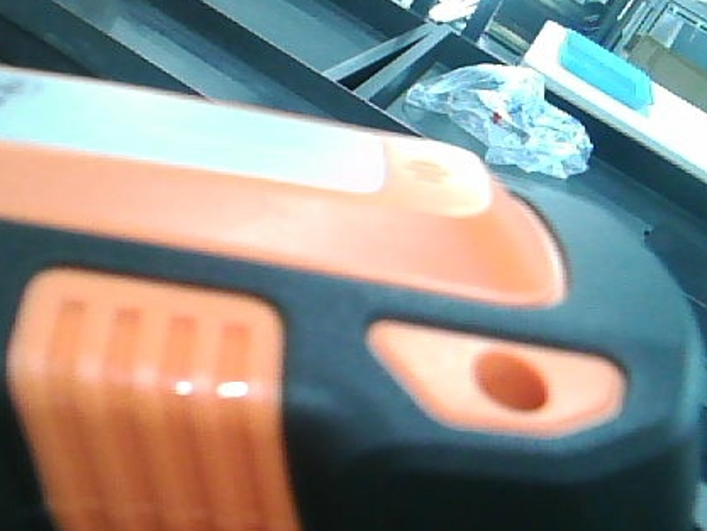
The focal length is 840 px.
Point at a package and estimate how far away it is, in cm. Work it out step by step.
Location: (495, 100)
Endpoints: (450, 72), (584, 169)
Apparent span = √((584 - 450)² + (169 - 72)²) = 165 px
True span ≈ 28.8 cm
Distance = focal length · true span / apparent span = 840 · 28.8 / 165 = 146.6 cm
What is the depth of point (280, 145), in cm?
8.8
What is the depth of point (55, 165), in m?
0.073
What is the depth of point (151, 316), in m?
0.062
